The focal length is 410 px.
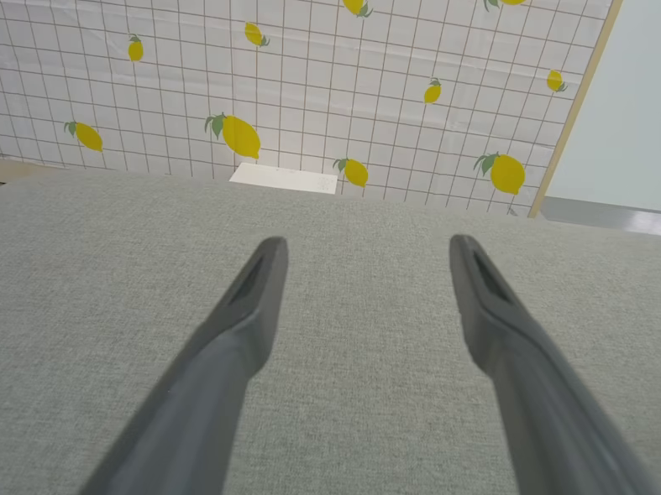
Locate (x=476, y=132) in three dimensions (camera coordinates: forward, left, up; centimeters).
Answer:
(79.8, -28.9, 22.8)

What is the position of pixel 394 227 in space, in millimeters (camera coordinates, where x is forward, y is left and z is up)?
(352, -54, 17)

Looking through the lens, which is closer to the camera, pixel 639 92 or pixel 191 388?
pixel 191 388

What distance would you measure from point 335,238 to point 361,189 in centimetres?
56.9

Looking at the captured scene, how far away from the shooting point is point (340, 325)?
0.838ft

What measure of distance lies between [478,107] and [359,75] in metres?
0.24

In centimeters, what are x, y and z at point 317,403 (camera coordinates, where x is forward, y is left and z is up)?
(21.2, 0.7, -7.8)

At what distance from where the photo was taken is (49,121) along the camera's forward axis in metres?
0.87

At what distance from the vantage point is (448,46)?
712 millimetres

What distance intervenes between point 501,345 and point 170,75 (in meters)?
0.86

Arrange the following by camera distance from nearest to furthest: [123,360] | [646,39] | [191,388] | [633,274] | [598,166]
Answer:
1. [191,388]
2. [123,360]
3. [633,274]
4. [646,39]
5. [598,166]

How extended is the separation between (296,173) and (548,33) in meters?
0.54

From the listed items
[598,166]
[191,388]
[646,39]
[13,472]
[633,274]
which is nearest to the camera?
[191,388]

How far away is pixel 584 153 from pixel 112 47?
1.06 m

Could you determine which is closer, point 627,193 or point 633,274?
point 633,274

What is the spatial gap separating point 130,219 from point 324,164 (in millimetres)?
573

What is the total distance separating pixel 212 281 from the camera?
28.0 cm

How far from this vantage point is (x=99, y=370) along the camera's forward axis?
220mm

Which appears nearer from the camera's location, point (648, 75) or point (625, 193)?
point (648, 75)

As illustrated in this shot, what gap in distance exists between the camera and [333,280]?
0.946 feet

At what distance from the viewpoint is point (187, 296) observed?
0.875 feet

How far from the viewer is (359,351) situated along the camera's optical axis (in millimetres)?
239

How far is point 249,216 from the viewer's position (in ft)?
1.15
